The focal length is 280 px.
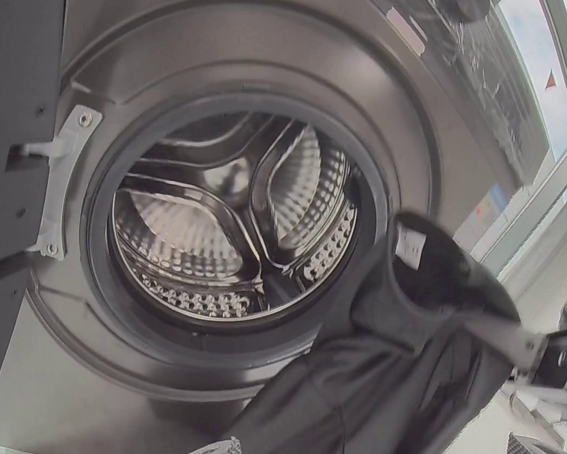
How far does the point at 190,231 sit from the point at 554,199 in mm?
2284

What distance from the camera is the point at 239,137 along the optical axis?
1.675 feet

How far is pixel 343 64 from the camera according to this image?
234mm

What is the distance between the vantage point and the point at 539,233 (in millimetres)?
1592

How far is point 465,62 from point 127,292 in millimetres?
427

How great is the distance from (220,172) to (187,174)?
5.8 cm

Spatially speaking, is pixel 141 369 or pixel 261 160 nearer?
pixel 141 369

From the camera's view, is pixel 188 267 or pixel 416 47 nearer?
pixel 416 47

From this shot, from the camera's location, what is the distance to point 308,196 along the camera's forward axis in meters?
0.62

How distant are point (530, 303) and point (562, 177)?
1.05m

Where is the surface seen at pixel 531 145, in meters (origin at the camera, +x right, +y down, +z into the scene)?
(0.326, -0.137, 0.298)

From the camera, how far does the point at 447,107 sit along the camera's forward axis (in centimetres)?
25.8

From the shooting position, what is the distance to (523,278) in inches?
62.17

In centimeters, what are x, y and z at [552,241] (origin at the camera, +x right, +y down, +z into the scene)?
(193.2, -1.6, 148.7)

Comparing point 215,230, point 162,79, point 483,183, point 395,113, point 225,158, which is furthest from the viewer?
point 215,230

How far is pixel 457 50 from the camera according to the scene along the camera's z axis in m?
0.22

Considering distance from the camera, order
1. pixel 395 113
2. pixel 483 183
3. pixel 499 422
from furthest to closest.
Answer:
pixel 499 422, pixel 483 183, pixel 395 113

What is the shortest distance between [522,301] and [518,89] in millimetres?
2275

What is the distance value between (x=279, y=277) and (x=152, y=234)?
0.27 m

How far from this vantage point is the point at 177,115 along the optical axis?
0.22 meters

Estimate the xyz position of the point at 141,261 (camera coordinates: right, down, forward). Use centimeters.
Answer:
(-28.6, 5.7, 56.6)

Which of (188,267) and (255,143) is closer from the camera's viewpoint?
(255,143)

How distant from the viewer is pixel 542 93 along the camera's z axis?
1175 millimetres
